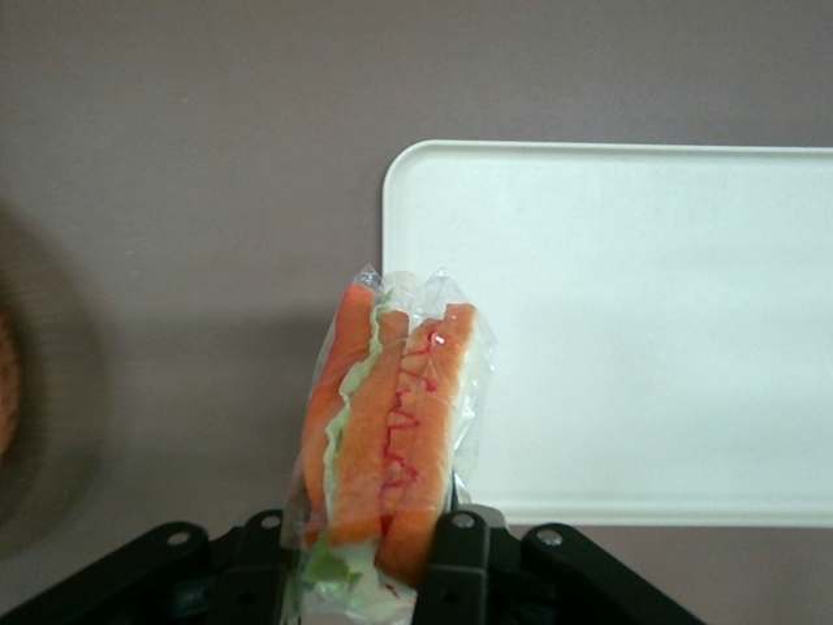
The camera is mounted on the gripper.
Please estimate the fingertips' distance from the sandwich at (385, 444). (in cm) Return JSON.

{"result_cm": 4.5}

